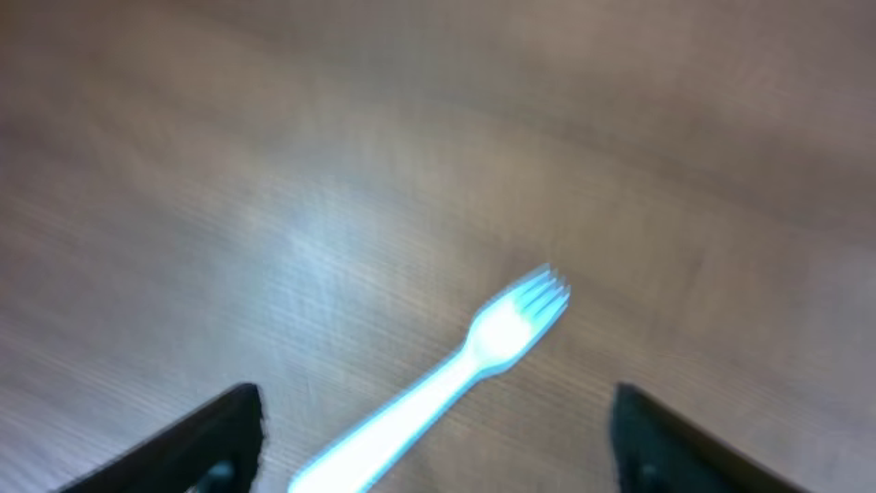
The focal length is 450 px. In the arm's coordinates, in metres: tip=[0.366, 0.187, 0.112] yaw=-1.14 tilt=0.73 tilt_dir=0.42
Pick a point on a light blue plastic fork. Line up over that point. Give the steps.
Light blue plastic fork: at (518, 315)
Spot straight below the gripper: (432, 387)
Error right in the picture ≈ 0.043 m
Error up in the picture ≈ 0.035 m
Picture right, in the arm's axes = (cos(yaw), sin(yaw)) = (cos(-1.14), sin(-1.14)) = (0.418, -0.909)
Picture up, in the arm's axes = (-sin(yaw), cos(yaw)) = (0.909, 0.418)
Move = error right × picture right + error up × picture up = 0.043 × (0.418, -0.909) + 0.035 × (0.909, 0.418) = (0.050, -0.024) m
Goal = tip + move = (0.366, 0.187) + (0.050, -0.024) = (0.416, 0.163) m
Length of the move = √(0.050² + (-0.024)²) = 0.055 m
Lined up before moving (within 0.02 m)? 0.055 ≥ 0.02, so no
